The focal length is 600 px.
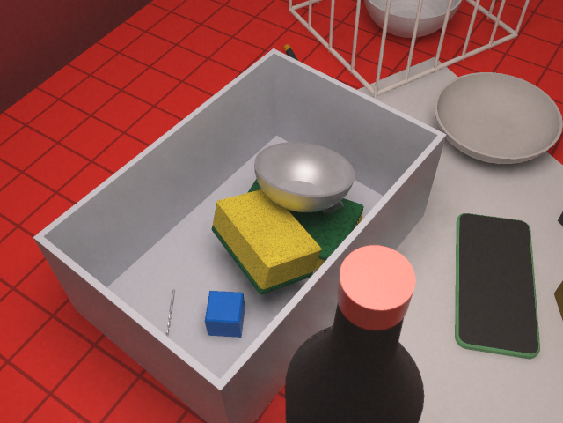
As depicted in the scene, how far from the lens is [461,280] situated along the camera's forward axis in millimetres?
577

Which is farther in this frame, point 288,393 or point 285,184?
point 285,184

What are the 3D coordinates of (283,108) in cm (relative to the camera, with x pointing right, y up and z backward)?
(0.2, 11.2, -66.3)

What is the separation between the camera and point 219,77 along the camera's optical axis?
0.775 meters

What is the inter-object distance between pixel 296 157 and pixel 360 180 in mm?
97

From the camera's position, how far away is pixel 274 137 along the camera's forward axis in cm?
70.3

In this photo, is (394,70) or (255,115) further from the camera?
(394,70)

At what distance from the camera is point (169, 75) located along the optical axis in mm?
780

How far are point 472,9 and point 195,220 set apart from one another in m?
0.519

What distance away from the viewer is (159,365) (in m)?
0.479

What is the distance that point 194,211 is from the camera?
0.639 meters

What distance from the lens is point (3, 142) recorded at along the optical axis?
710 mm

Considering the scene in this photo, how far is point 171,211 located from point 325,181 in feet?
0.520

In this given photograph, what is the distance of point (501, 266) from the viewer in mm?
586

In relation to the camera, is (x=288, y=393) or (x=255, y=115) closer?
(x=288, y=393)

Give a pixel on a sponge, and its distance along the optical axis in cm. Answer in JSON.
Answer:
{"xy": [265, 241], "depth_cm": 51.7}

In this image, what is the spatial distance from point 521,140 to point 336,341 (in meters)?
0.509

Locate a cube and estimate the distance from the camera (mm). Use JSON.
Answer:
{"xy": [225, 314], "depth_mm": 530}

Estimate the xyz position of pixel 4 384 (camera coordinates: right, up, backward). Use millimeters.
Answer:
(-242, -151, -529)
